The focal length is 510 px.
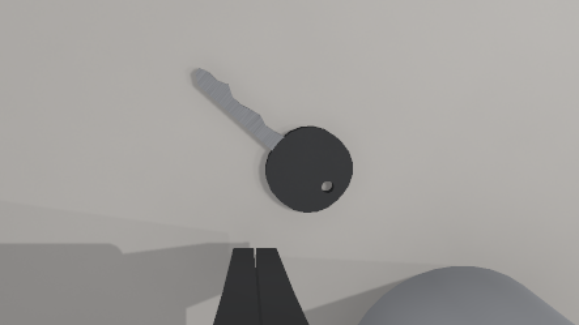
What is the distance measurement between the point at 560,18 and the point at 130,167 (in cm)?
14.3

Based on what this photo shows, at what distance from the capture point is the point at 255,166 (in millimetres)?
166

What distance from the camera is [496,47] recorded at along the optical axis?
16.8cm

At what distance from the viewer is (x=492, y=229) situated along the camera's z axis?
0.18 meters

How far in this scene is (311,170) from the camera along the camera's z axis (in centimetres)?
16.5

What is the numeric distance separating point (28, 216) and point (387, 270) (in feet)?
0.40

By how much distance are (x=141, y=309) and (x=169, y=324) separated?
11 millimetres

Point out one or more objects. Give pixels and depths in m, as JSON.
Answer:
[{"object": "key", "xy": [292, 154], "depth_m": 0.163}]

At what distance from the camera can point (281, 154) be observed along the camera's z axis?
0.16m

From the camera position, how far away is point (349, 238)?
17.5 cm

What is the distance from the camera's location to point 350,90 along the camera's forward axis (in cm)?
16.5

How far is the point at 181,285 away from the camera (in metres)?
0.17

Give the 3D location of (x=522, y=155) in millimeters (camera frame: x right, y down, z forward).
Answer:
(77, -2, 176)

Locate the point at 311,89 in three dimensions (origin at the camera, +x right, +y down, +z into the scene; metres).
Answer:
(0.007, -0.023, 0.163)
